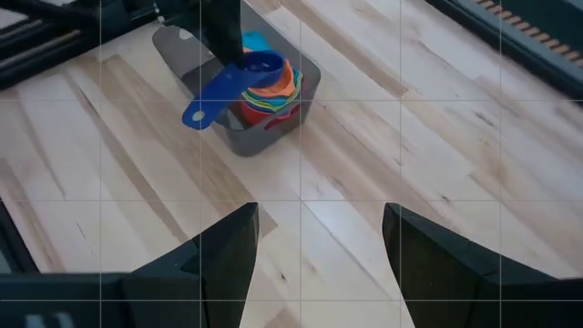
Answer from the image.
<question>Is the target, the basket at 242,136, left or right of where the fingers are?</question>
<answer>left</answer>
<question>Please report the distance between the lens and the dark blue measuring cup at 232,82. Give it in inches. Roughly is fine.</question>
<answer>~11 in</answer>
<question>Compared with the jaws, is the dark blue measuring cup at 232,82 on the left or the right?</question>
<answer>left</answer>
